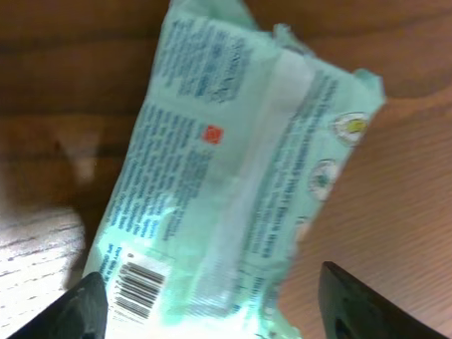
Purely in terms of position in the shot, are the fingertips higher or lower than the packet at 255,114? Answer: Lower.
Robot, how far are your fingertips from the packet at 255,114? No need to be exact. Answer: 2 inches.
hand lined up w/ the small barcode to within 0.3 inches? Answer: No.
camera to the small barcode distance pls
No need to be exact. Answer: 4 inches.
